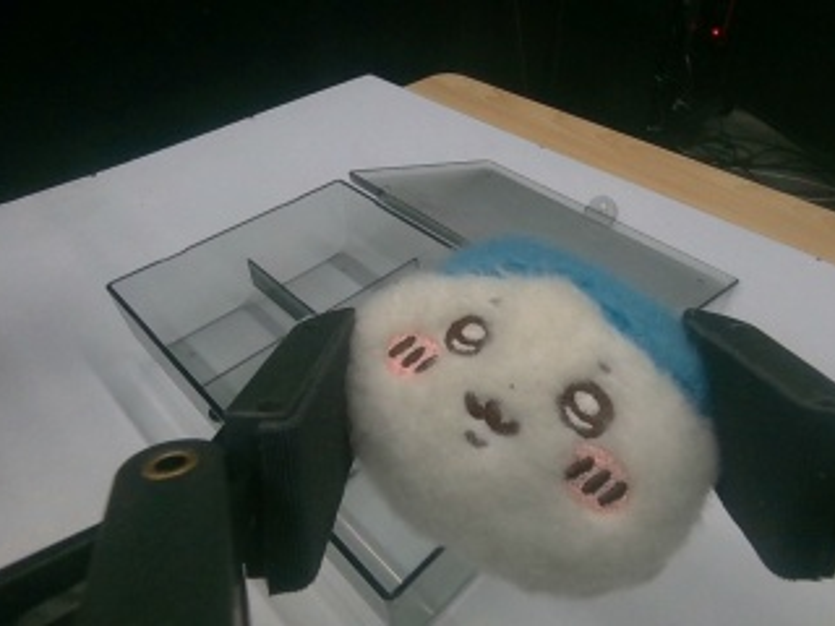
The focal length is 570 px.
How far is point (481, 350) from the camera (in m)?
0.076
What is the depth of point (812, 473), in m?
0.062
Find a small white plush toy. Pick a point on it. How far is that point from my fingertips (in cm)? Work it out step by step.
Where the fingertips would meet: pixel (500, 356), depth ≈ 11.2 cm
Small white plush toy: pixel (531, 408), depth ≈ 7.2 cm
Forward = object depth - fingertip depth = 7.2 - 11.2 = -4.0 cm
Right of the fingertips ≈ 0.1 cm
Down from the fingertips ≈ 0.4 cm
Straight-line distance = √(forward² + right² + down²) = √((-4.0)² + 0.1² + 0.4²) = 4.0 cm
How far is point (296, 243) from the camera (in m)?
0.302
